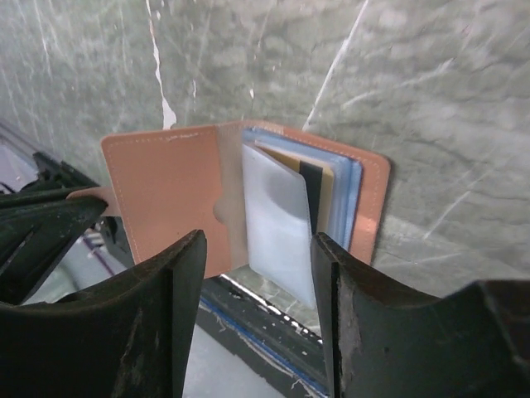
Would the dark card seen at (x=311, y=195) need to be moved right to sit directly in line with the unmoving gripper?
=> no
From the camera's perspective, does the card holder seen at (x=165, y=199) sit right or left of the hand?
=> left
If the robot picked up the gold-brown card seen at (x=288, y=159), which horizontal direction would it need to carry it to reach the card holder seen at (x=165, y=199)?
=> left
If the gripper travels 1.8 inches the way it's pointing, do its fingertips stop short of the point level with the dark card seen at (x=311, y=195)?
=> no
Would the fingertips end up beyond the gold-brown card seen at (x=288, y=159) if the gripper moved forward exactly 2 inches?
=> yes
